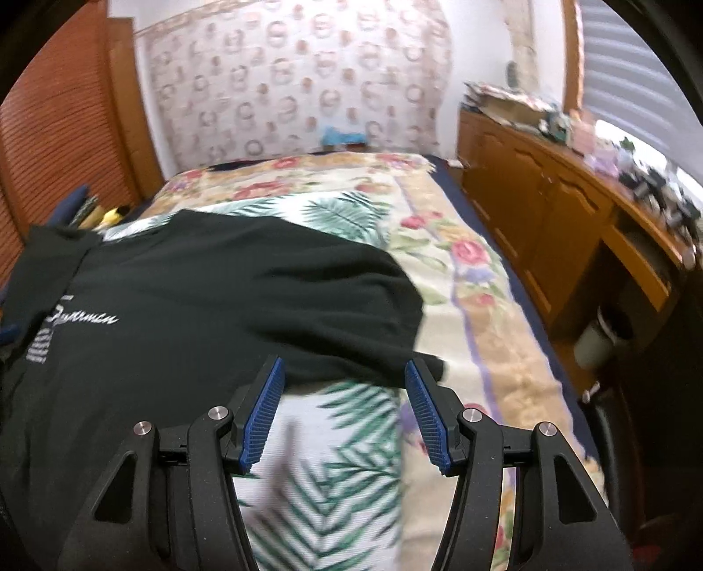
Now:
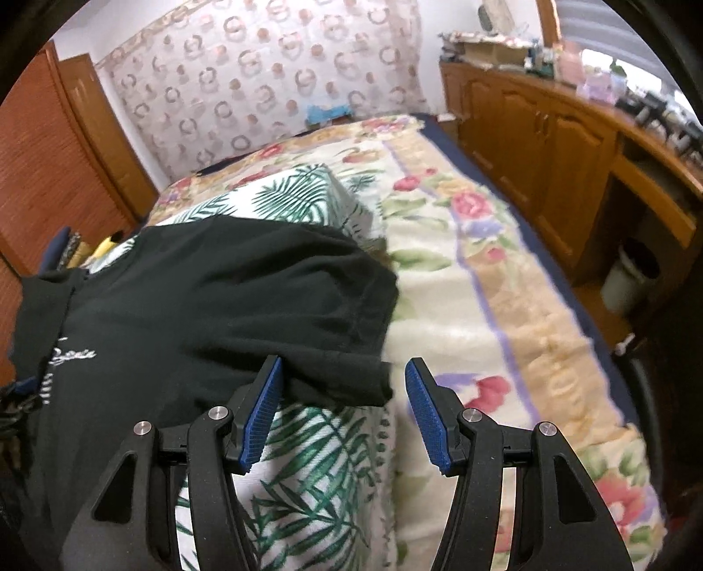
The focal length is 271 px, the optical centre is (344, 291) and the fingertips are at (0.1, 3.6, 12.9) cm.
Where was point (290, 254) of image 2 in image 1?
[351, 267]
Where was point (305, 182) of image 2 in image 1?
[351, 206]
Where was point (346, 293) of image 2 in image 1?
[395, 307]
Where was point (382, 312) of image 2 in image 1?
[416, 325]
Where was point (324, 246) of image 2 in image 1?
[381, 266]
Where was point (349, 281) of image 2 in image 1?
[396, 298]
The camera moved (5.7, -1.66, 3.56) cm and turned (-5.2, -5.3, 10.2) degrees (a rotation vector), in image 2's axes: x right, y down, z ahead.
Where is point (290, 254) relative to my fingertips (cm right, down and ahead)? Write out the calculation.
In image 1: (351, 267)
Lens distortion: small
Corrected for the turn = (351, 267) rotated by (5.2, 5.3, -10.2) degrees = (370, 239)
Disparity in x = 370 − 290 = 80 px
Pixels from centre = 370 − 344 = 26 px
Depth = (focal length × move right − pixels from centre × move ahead) / disparity = (271 × 5.7 − 26 × 3.56) / 80 = (1544.7 − 92.56) / 80 = 1452.14 / 80 = 18.2 cm
Right of the camera = (x − centre x) × depth / focal length = (290 − 344) × 18.2 / 271 = -3.6 cm
Down from the camera = (y − centre y) × depth / focal length = (254 − 291) × 18.2 / 271 = -2.5 cm
From the fingertips = (right, down, depth) − fingertips = (-3.6, -2.5, 18.2) − (0.1, 3.6, 12.9) = (-3.7, -6.1, 5.3) cm
If I closed now, would that point be between the fingertips? no
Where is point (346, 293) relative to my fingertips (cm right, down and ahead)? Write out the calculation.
In image 1: (395, 307)
Lens distortion: small
Corrected for the turn = (395, 307) rotated by (5.2, 5.3, -10.2) degrees = (421, 271)
Disparity in x = 421 − 346 = 75 px
Pixels from centre = 421 − 344 = 77 px
Depth = (focal length × move right − pixels from centre × move ahead) / disparity = (271 × 5.7 − 77 × 3.56) / 75 = (1544.7 − 274.12) / 75 = 1270.58 / 75 = 16.9 cm
Right of the camera = (x − centre x) × depth / focal length = (346 − 344) × 16.9 / 271 = 0.1 cm
Down from the camera = (y − centre y) × depth / focal length = (293 − 291) × 16.9 / 271 = 0.1 cm
From the fingertips = (right, down, depth) − fingertips = (0.1, 0.1, 16.9) − (0.1, 3.6, 12.9) = (0.0, -3.5, 4.0) cm
If I closed now, would that point be between the fingertips? no
